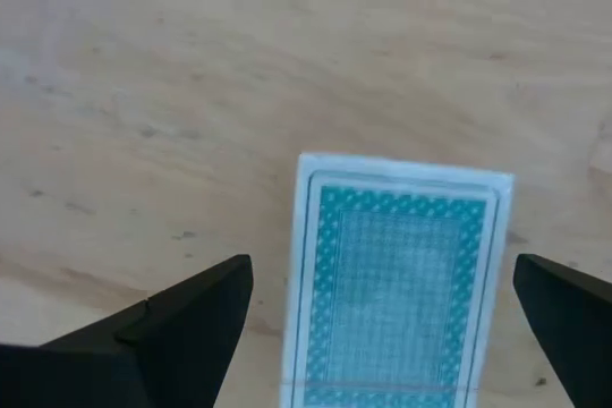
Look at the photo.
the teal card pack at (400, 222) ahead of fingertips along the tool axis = 1.3 centimeters.
